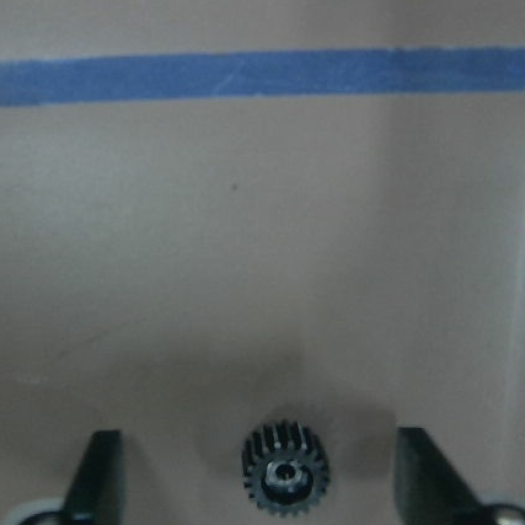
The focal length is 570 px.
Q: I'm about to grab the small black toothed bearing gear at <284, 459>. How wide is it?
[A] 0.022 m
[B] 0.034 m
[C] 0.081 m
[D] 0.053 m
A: A
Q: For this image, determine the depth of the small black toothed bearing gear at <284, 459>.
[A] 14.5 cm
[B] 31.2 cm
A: A
